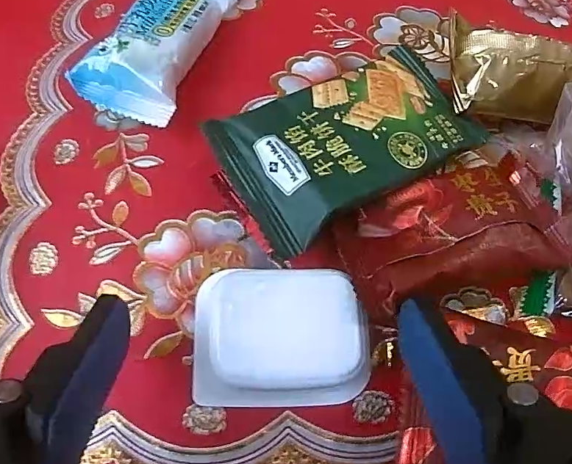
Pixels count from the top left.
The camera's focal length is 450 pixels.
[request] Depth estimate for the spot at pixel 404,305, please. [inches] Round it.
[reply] ~4 inches
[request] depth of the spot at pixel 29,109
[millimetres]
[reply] ~165 millimetres
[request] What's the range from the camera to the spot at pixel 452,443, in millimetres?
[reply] ~78 millimetres
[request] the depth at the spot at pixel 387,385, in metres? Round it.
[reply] ~0.13 metres
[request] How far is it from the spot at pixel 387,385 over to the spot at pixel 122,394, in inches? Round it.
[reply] ~3 inches
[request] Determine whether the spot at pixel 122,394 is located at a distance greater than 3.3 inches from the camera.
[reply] yep
